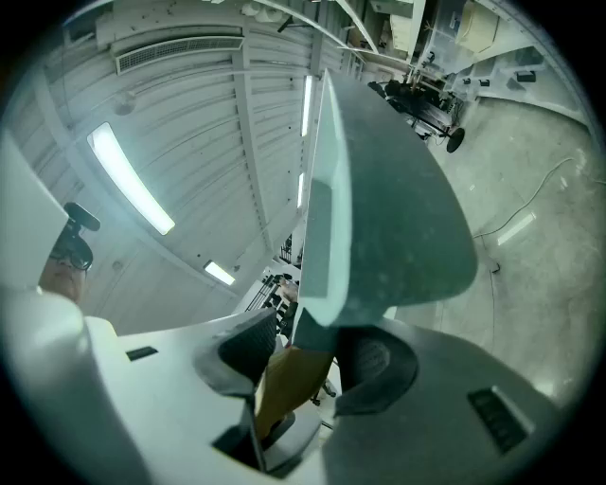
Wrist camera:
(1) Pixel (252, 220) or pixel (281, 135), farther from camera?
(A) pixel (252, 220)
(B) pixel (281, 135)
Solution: A
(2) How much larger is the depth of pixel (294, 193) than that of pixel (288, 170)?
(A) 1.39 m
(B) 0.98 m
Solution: B
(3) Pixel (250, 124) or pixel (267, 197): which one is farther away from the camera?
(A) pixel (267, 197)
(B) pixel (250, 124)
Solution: A
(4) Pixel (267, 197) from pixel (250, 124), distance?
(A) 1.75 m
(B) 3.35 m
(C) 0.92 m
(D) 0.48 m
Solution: A
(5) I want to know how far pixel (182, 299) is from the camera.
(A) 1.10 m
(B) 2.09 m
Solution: B
